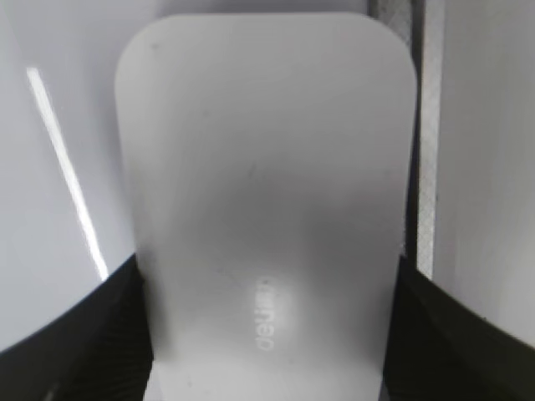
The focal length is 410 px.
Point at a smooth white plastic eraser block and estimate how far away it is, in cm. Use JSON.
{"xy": [266, 200], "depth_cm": 9.0}
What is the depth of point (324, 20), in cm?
7.8
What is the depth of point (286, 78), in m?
0.082
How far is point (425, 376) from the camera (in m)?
0.076
